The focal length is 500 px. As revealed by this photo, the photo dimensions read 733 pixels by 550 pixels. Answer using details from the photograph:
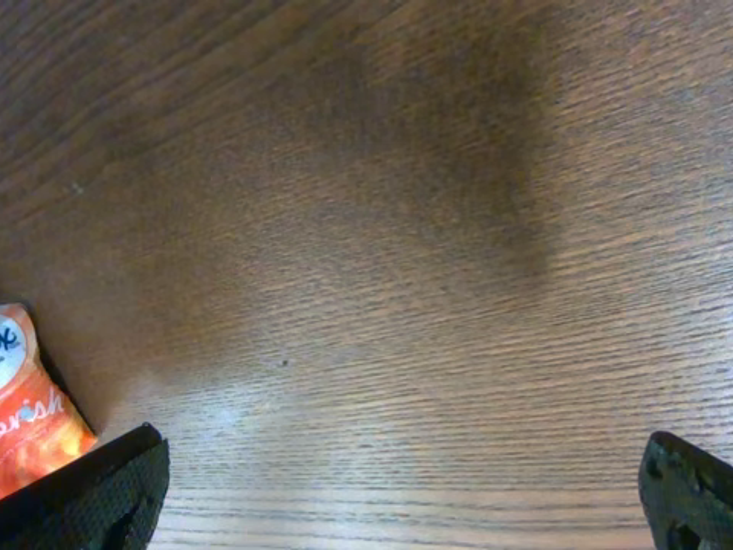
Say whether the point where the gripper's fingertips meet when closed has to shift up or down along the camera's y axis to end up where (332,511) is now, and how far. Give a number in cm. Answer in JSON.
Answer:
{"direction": "down", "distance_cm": 5.8}

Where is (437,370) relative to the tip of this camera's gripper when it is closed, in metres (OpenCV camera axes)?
(0.014, -0.006, 0.051)

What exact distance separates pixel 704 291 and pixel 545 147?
0.049 metres

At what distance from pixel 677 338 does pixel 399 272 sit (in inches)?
2.81

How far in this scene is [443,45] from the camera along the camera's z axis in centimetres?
10.7

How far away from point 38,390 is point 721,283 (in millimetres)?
239

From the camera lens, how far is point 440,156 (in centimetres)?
11.8

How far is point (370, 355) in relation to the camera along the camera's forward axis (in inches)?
6.03

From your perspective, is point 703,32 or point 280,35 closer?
point 703,32

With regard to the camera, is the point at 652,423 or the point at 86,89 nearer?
the point at 652,423

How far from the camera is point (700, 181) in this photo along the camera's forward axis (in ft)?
0.324

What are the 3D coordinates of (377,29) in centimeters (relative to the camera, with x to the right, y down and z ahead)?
(0.3, -5.5, 11.1)

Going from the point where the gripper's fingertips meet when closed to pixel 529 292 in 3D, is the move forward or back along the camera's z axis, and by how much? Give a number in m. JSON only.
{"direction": "forward", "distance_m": 0.030}

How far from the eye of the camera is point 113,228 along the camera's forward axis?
0.172 meters

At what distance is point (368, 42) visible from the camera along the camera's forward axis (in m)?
0.113

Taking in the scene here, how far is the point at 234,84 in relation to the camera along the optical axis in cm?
13.1

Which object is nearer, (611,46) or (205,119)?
(611,46)

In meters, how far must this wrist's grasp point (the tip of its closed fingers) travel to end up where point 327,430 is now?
0.086

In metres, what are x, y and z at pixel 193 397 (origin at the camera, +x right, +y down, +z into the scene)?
(-0.067, 0.048, 0.197)

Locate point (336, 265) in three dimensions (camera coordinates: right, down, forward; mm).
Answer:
(-8, -3, 143)

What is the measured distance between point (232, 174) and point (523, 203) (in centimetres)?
8.1

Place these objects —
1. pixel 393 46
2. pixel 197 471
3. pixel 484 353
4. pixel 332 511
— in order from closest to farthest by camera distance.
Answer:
pixel 393 46 < pixel 484 353 < pixel 332 511 < pixel 197 471

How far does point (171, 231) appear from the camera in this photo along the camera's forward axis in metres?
0.162

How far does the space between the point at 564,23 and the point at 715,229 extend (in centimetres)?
5.4

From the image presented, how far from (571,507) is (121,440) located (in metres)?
0.131

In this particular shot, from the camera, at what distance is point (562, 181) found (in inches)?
4.31

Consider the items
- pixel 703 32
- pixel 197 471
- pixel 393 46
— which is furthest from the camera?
pixel 197 471
